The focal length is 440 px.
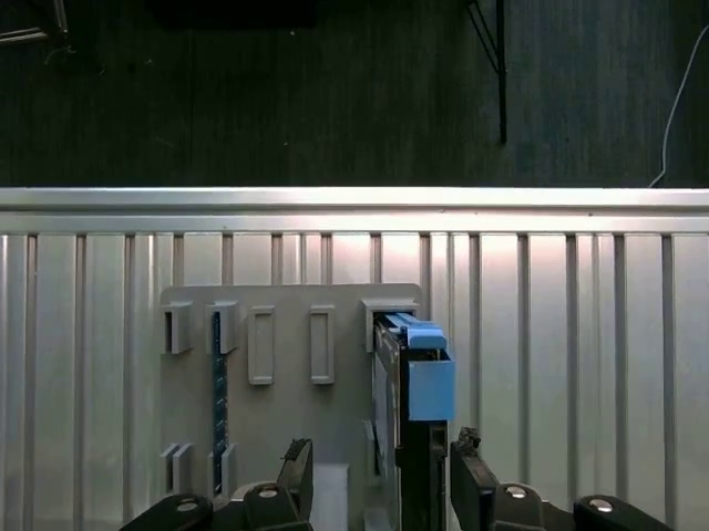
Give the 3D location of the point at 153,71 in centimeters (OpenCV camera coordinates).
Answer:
(-53.3, -53.7, 116.3)

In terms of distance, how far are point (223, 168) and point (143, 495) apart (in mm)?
947

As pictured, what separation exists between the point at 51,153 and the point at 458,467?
137.7cm

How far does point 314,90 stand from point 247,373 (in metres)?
1.008

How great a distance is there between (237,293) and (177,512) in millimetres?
255

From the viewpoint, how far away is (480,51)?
119.4 centimetres

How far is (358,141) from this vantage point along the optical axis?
3.848 ft

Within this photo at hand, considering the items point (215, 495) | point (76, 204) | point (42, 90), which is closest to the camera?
point (215, 495)

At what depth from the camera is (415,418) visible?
193 millimetres

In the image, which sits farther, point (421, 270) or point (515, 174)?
point (515, 174)

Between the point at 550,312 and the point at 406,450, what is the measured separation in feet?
0.697

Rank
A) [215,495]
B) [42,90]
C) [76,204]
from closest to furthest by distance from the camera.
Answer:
[215,495] < [76,204] < [42,90]

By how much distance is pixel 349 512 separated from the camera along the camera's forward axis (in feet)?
1.125

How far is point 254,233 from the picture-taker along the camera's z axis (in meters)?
0.352

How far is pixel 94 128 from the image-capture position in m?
1.160

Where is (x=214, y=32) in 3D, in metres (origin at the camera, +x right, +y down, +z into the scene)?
(-0.372, -0.643, 1.169)

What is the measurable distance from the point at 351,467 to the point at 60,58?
1.347 metres

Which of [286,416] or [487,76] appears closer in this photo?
[286,416]

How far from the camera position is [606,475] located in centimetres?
35.0

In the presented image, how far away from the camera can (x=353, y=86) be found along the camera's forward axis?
3.865ft

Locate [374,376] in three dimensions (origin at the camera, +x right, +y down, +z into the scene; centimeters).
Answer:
(1.6, 7.4, 31.0)

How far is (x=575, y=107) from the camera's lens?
1207 mm
